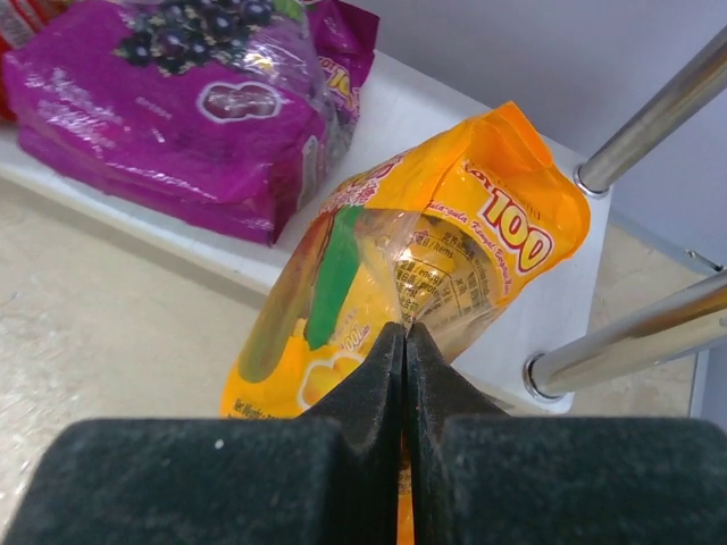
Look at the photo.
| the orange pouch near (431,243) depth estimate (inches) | 5.7 |
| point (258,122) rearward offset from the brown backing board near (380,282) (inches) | not in frame |
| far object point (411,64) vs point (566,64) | point (411,64) |
